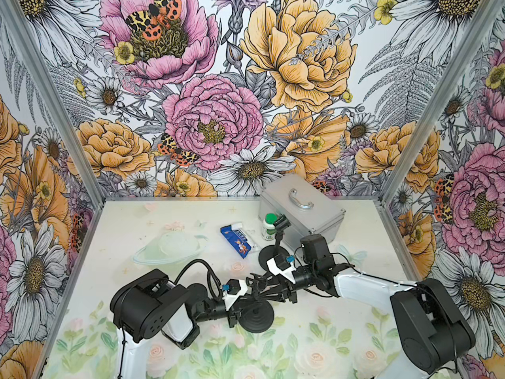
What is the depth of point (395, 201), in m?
1.222
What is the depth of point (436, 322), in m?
0.503
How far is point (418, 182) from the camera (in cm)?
106.9
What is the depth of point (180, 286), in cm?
60.2
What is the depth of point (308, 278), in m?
0.771
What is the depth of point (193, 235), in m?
1.117
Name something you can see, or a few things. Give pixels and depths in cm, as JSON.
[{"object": "white bottle green cap", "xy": [268, 232], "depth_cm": 107.2}, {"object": "blue white bandage packet", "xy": [235, 233], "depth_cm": 107.9}]
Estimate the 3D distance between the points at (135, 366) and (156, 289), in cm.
15.5
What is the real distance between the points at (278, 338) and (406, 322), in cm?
45.0
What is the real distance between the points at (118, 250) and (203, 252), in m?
0.305
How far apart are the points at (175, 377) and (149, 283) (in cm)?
37.0
